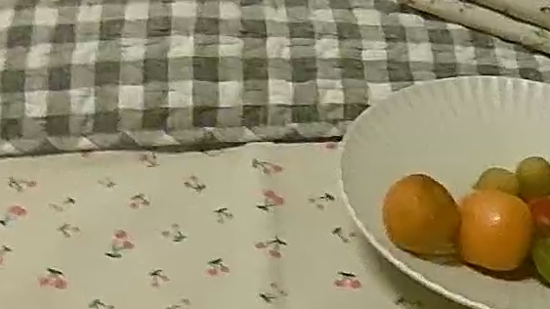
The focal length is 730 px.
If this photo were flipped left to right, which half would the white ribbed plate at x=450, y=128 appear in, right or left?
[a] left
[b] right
[a]
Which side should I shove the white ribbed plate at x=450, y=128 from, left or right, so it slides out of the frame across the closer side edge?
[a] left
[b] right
[a]
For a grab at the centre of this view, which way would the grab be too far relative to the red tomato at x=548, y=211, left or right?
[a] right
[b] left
[b]
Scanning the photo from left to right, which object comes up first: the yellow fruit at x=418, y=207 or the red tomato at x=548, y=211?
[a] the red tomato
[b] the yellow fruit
[b]
